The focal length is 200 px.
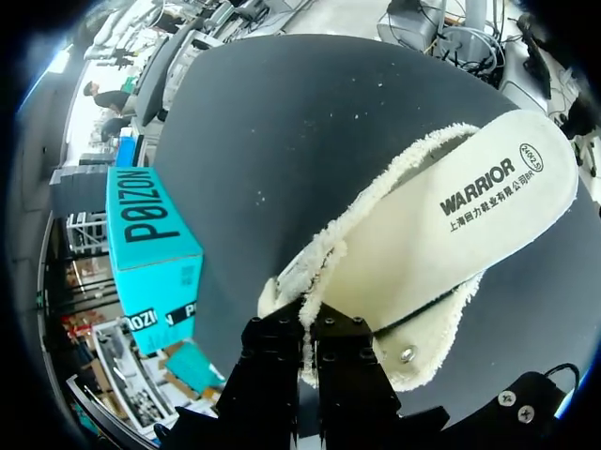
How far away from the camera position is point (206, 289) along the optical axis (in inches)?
12.27

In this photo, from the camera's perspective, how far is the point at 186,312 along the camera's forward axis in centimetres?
33.2

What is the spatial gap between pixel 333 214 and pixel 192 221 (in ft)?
0.867

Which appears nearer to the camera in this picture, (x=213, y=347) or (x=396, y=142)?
(x=396, y=142)

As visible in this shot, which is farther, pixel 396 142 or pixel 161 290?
pixel 161 290

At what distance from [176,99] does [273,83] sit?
39.8cm

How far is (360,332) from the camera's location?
0.252ft

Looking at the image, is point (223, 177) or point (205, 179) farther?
point (205, 179)

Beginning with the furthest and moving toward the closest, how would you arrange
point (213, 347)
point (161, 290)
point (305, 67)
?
point (213, 347), point (161, 290), point (305, 67)

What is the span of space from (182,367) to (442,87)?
195.2cm

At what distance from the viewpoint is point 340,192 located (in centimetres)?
17.2

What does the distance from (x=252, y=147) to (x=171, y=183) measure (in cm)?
27.0

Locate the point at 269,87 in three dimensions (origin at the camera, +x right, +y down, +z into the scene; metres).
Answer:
(-0.047, -0.183, 0.201)

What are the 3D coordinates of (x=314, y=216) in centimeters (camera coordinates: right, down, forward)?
(0.7, -1.4, 18.8)

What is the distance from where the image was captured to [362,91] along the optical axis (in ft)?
0.485

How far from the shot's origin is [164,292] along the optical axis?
10.14 inches

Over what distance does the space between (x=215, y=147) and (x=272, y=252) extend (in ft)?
0.616

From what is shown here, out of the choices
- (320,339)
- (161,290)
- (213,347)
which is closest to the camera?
(320,339)

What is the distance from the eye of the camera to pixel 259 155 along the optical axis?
0.216 m

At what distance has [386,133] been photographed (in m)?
0.145

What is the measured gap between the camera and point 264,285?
232 millimetres

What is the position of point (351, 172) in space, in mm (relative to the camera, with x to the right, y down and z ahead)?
(39, -51, 165)

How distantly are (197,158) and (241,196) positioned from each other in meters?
0.146
